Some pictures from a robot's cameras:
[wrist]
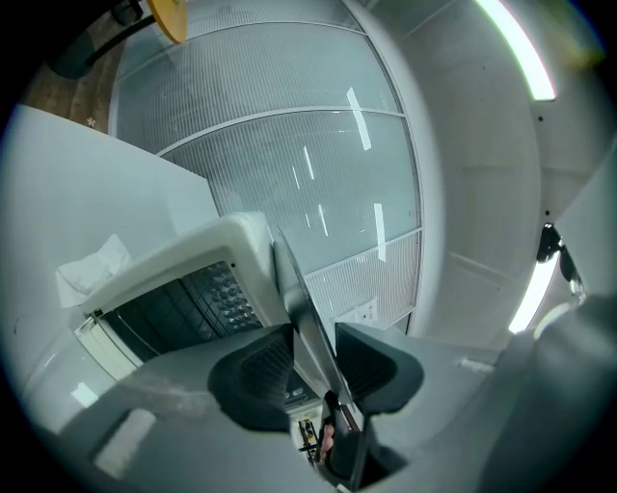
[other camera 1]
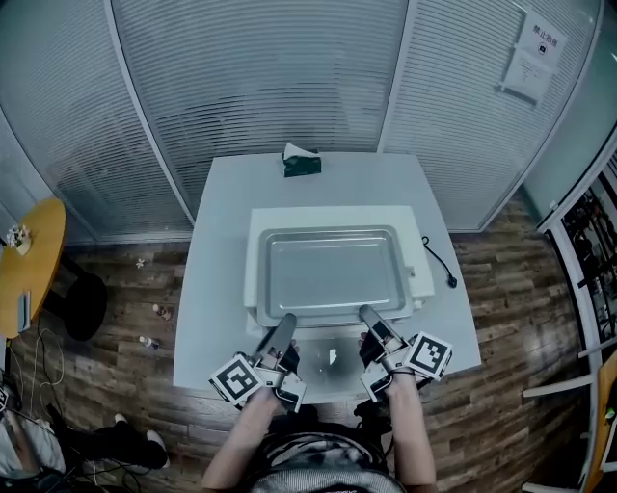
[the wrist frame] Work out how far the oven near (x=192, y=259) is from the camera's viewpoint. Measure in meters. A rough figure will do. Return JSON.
{"estimate_m": 0.09}
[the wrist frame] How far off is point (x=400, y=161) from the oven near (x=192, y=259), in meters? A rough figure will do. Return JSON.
{"estimate_m": 1.45}
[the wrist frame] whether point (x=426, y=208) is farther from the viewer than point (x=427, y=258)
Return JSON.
{"estimate": false}
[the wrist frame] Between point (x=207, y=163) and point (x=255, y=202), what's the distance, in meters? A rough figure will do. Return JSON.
{"estimate_m": 0.38}
